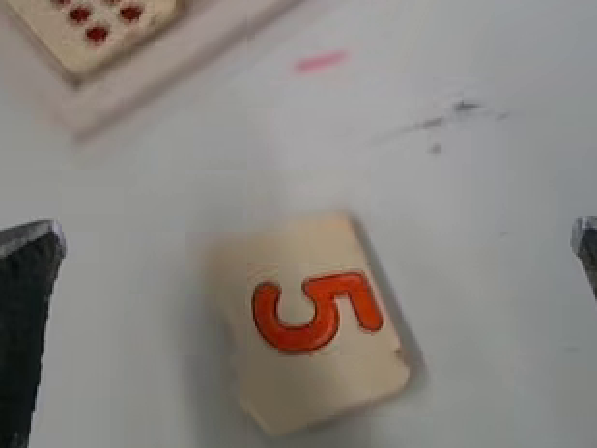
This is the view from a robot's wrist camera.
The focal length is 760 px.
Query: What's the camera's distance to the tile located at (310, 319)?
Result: 5.4in.
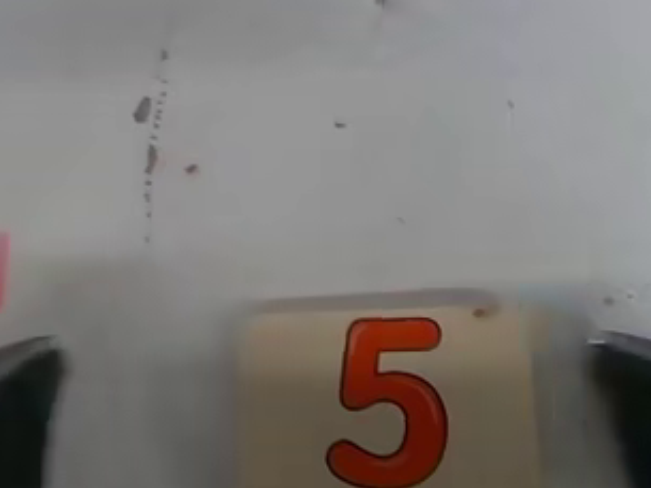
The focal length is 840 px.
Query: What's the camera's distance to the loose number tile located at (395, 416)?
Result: 4.1in.
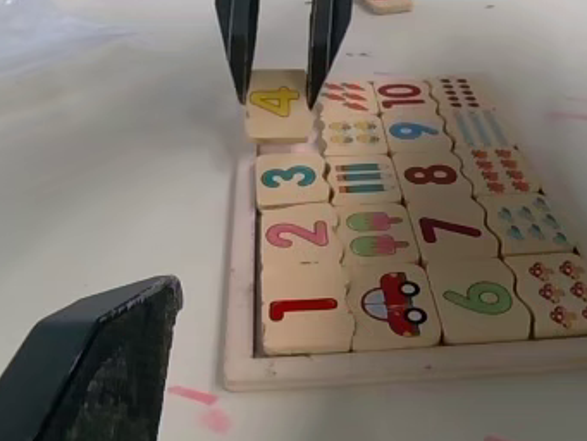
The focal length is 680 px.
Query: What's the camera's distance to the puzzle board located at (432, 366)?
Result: 7.7in.
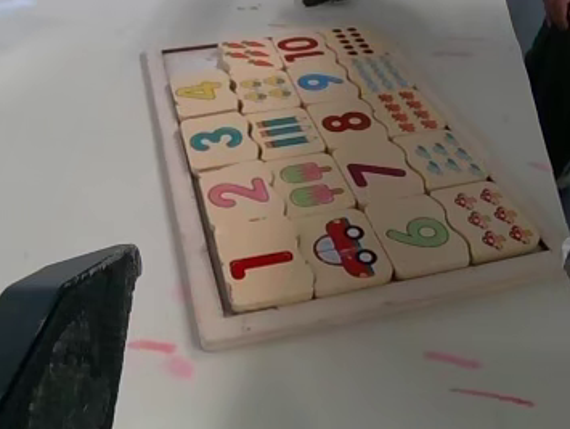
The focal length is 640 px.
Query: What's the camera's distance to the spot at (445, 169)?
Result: 9.9in.
